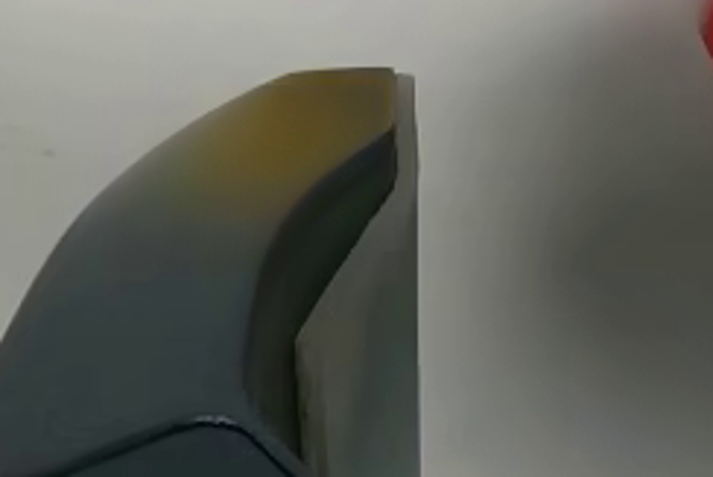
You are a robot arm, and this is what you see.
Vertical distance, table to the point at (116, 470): 6.8 in
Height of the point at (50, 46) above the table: 0.0 in
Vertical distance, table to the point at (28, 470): 6.8 in
